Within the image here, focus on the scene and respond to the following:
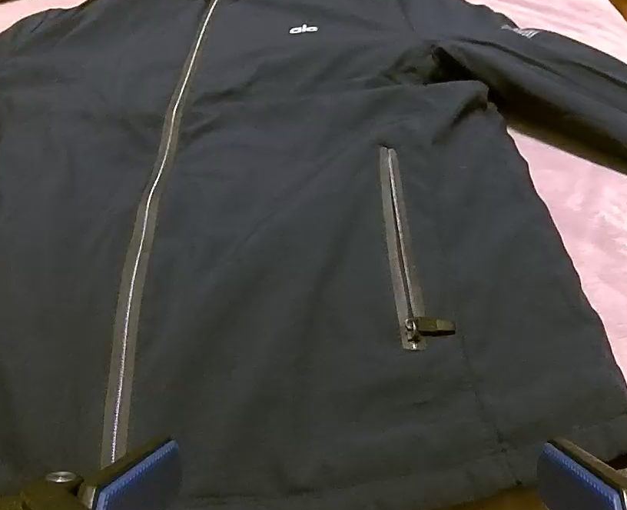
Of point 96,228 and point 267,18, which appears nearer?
point 96,228

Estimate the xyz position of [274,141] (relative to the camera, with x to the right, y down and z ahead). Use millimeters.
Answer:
(-31, -88, 440)

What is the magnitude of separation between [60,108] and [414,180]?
335 mm

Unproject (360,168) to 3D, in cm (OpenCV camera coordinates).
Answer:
(3.2, -6.1, 39.7)

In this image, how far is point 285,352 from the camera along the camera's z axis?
12.14 inches

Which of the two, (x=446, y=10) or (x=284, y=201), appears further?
(x=446, y=10)

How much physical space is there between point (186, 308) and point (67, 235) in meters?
0.12

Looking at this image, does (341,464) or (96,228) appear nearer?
(341,464)

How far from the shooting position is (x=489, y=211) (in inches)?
14.91

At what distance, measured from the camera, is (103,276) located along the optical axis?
349 mm

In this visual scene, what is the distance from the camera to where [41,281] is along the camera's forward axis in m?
0.35

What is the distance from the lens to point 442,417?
0.924ft

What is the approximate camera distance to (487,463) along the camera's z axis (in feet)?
0.86

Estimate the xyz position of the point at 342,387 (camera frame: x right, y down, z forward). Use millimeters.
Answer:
(15, 69, 295)

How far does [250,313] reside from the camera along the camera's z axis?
1.064ft

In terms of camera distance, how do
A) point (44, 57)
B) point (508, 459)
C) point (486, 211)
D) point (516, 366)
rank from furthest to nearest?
point (44, 57) > point (486, 211) > point (516, 366) > point (508, 459)

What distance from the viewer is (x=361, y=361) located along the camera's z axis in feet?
1.00

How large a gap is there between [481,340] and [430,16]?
1.292ft

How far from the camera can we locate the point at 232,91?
0.50 metres

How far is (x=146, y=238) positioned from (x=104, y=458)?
0.15 metres

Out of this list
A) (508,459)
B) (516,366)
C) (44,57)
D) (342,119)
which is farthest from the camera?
(44,57)

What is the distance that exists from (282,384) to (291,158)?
0.609 feet

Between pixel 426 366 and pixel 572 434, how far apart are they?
0.286 ft
